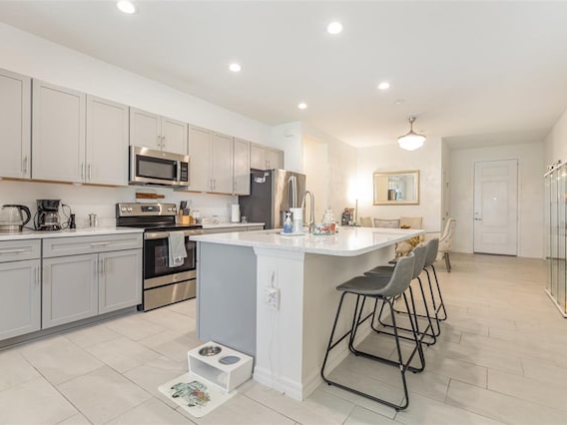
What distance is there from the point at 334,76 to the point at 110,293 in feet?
11.2

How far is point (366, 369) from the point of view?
2.05m

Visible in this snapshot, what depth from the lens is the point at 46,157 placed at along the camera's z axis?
2.75 meters

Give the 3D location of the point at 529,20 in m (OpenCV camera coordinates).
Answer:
(2.05, -1.60, 2.41)

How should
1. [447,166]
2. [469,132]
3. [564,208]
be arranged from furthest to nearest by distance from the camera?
[447,166]
[469,132]
[564,208]

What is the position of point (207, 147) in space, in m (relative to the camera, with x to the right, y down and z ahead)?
(-1.08, -0.93, 4.24)

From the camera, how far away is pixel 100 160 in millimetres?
3126

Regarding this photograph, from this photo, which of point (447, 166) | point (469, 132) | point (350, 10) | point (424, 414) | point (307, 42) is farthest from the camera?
point (447, 166)

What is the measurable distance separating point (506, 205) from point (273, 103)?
6357mm

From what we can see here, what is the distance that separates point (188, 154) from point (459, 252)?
7073 millimetres

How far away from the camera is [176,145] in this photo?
151 inches

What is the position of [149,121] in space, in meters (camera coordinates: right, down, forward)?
(-1.59, -1.08, 3.55)

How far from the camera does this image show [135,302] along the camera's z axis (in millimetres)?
3142

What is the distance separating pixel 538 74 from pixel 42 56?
5.32 m

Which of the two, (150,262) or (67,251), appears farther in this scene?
(150,262)

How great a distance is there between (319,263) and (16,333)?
2450 millimetres

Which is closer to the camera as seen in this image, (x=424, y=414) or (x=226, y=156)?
(x=424, y=414)

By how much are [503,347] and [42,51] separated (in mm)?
4939

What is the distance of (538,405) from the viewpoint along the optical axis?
165 cm

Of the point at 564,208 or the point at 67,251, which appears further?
the point at 564,208

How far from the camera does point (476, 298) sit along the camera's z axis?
3671mm

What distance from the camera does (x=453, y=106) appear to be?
444cm

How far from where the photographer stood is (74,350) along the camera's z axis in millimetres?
2353
